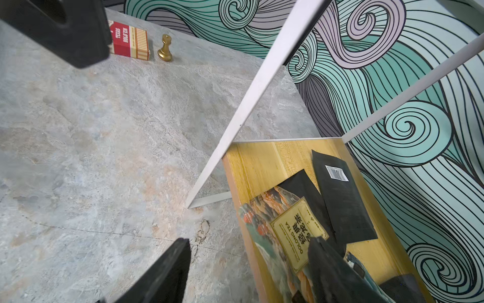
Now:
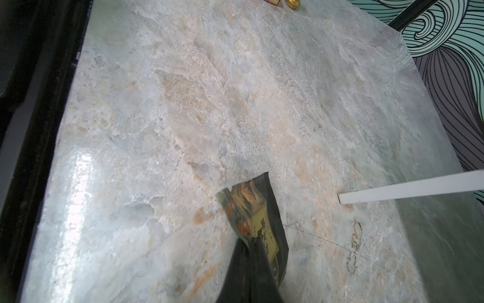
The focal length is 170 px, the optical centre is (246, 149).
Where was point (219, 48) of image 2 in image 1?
[72, 101]
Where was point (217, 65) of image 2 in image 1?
[67, 114]
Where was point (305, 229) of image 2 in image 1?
[142, 234]
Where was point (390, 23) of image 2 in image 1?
hidden
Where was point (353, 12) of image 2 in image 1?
[234, 56]
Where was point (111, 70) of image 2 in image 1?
out of view
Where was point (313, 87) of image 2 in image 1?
[176, 120]
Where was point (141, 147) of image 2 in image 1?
out of view
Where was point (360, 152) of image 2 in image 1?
[219, 165]
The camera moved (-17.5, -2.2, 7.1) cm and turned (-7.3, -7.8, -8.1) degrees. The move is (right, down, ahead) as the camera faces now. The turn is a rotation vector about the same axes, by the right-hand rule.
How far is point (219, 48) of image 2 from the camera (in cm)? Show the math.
Same point in image 1: (72, 101)
Lens distortion: small, but non-square pixels can throw off triangulation
Depth by eye ~ 19.8 cm
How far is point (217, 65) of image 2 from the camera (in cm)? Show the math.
Same point in image 1: (67, 114)
Lens distortion: small, but non-square pixels can throw off triangulation
Depth by eye ~ 19.0 cm
